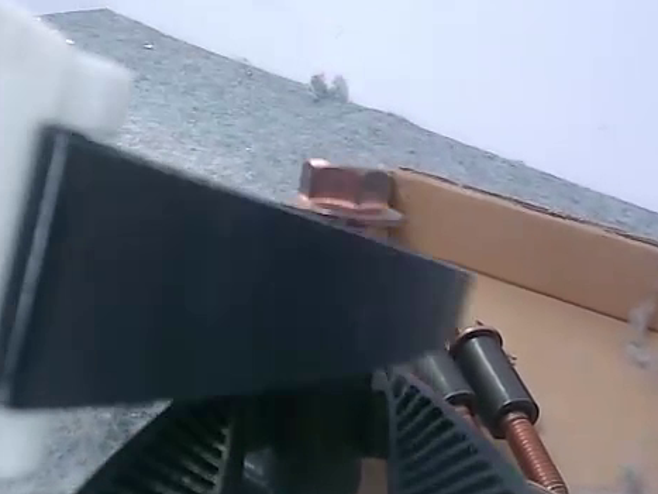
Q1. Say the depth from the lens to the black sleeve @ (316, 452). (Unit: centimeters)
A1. The black sleeve @ (316, 452) sits about 11.5 cm away.

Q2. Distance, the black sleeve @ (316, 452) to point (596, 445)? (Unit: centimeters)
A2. About 16.2 cm.

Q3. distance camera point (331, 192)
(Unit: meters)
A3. I'd say 0.301 m.

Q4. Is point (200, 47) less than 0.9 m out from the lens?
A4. yes

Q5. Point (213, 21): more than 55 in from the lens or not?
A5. no

